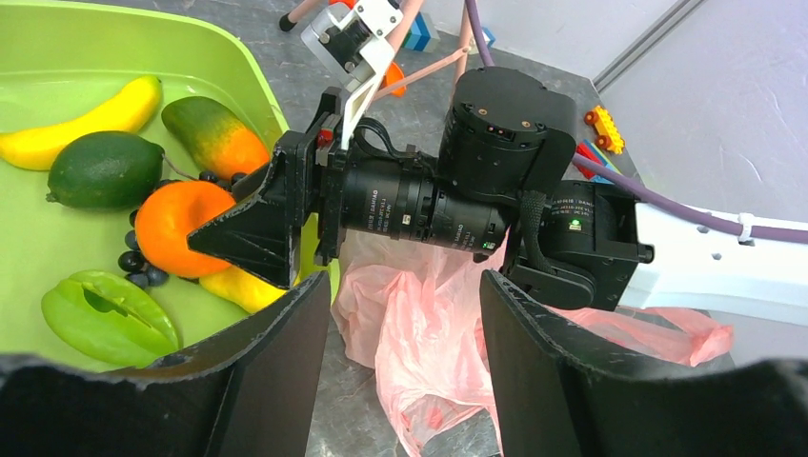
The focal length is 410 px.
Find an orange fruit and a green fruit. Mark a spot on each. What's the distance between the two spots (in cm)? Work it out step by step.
Orange fruit: at (186, 202), depth ≈ 31.3 cm
Green fruit: at (105, 173), depth ≈ 33.3 cm
Difference in the image plane ≈ 8.2 cm
Depth difference = 33.3 - 31.3 = 2.0 cm
Straight-line distance = √(difference in the image plane² + depth difference²) = √(8.2² + 2.0²) = 8.4 cm
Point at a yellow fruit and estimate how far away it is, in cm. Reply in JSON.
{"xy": [31, 147], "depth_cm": 34.3}
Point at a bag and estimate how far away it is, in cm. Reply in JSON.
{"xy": [405, 311], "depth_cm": 32.6}
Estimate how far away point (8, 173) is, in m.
0.35
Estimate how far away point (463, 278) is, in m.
0.37
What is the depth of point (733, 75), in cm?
76.8
